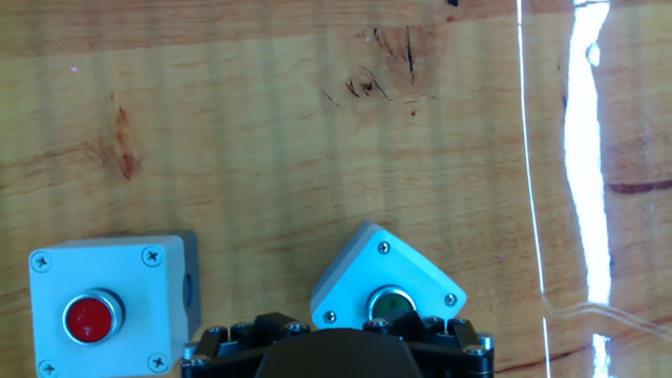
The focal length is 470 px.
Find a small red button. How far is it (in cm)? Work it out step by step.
Location: (89, 314)
Endpoints: (68, 330), (109, 310)
Size in pixels = √((109 - 68)² + (330 - 310)²) = 46 px
Physical size ≈ 2.3 cm
Depth = focal length · physical size / size in pixels = 470 · 2.3 / 46 = 23.5 cm
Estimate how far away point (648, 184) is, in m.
0.376
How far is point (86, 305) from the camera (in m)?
0.254
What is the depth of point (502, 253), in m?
0.370
